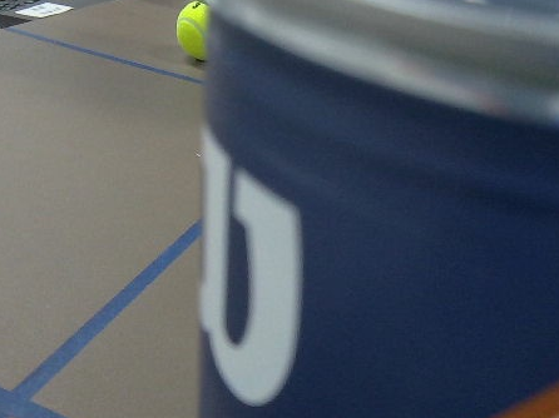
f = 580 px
How far is the point at (58, 342) away from the point at (122, 207) in cm?

roughly 12.7 cm

What's the distance to the point at (58, 342) from the camera position in cm?

roughly 28.9 cm

Checking: how far is the point at (144, 324) from my camera right now in cm?

roughly 30.4 cm

checking depth order, the point at (182, 267) or the point at (25, 358) nearer the camera?

the point at (25, 358)

distance from camera to the point at (62, 232) in cm?

roughly 36.5 cm

Tell me the distance between the camera and the point at (44, 394). Measure in cm.

roughly 26.2 cm

What's the range from the camera to the point at (122, 207) in cm?

roughly 39.6 cm

So how far is the point at (144, 324) from the point at (62, 232) in cm?

roughly 10.0 cm

